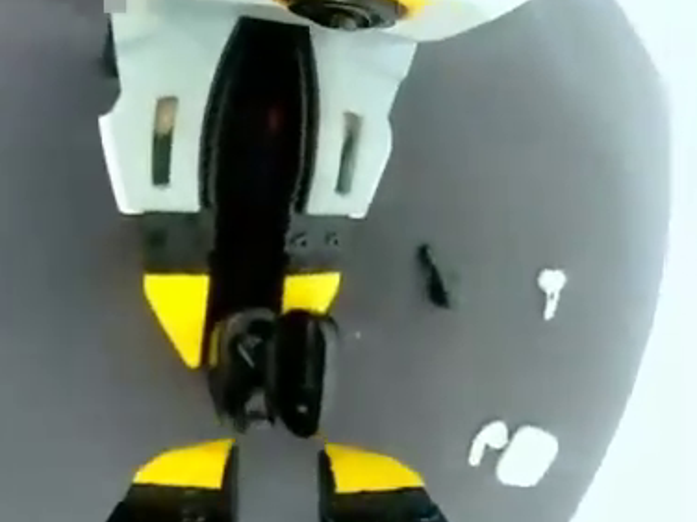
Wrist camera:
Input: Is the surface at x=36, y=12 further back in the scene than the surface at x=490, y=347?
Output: No.
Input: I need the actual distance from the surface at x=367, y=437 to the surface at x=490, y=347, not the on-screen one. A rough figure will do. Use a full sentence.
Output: Measured in 3D, the distance from the surface at x=367, y=437 to the surface at x=490, y=347 is 9 centimetres.
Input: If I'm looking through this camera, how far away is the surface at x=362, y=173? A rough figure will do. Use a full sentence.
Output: The surface at x=362, y=173 sits 12 centimetres from the camera.
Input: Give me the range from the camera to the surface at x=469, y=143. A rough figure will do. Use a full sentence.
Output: The distance from the camera to the surface at x=469, y=143 is 20 centimetres.
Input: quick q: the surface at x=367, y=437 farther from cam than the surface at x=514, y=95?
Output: No.
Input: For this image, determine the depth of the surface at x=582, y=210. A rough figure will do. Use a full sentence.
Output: The camera's distance to the surface at x=582, y=210 comes out to 26 centimetres.
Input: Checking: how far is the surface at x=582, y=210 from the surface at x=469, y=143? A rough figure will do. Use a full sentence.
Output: The surface at x=469, y=143 lies at a distance from the surface at x=582, y=210 of about 13 centimetres.
